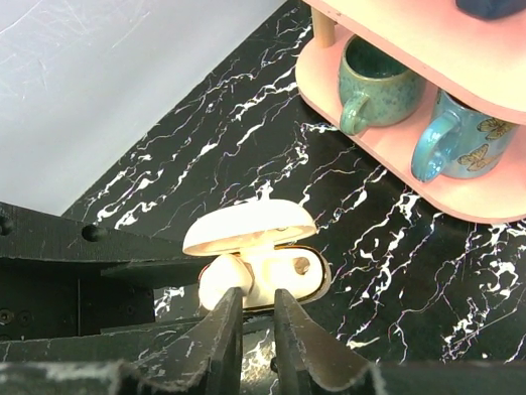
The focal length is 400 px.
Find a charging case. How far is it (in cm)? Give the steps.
Location: (243, 234)
Edge pixels: (243, 203), (267, 308)
Span in the image = √((267 − 243)² + (308 − 203)²) = 108 px
True span ≈ 4.1 cm
Distance = focal length × true span ÷ span in the image = 400 × 4.1 ÷ 108 = 15.2 cm
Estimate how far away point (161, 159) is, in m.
0.61
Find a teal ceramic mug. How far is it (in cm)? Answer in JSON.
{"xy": [380, 91], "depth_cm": 43.9}
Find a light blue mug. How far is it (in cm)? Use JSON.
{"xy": [463, 143], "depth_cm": 39.5}
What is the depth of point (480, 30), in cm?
32.9
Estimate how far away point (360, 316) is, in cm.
44.8
